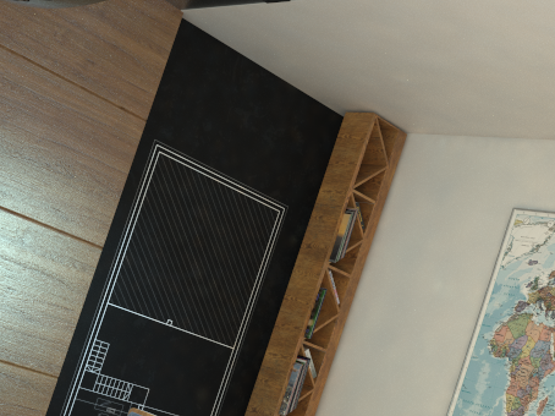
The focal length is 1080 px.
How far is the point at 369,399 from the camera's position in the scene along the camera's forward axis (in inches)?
317

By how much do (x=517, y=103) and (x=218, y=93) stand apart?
221cm

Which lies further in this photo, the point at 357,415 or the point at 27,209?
the point at 357,415

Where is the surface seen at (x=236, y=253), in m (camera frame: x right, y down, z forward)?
(-0.31, 0.35, 8.35)

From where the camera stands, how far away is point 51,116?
7.16 metres

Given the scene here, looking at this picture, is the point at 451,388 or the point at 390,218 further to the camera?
the point at 390,218

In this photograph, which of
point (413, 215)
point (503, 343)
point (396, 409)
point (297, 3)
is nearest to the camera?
point (297, 3)

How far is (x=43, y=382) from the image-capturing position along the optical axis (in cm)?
725

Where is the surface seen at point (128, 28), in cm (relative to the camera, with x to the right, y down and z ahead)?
(-100, -119, 748)

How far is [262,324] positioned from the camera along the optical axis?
857 centimetres

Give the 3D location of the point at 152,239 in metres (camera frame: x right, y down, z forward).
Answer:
(-0.90, 0.23, 7.85)

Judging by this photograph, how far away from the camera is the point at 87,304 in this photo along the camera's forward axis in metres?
7.54

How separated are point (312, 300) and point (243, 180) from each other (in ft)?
3.45

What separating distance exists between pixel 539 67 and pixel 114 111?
2816 millimetres

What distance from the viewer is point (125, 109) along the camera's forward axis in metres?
7.51

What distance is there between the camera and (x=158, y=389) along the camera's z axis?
7979 millimetres

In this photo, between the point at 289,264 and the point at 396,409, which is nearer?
the point at 396,409

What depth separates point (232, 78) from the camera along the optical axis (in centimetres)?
820

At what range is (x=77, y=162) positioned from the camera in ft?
24.0

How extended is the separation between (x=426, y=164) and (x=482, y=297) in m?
1.34

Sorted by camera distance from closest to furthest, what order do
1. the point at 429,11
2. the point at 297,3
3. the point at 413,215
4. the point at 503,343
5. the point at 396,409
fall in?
1. the point at 429,11
2. the point at 297,3
3. the point at 503,343
4. the point at 396,409
5. the point at 413,215

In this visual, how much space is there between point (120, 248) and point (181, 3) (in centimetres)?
173

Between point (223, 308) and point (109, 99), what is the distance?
188 cm
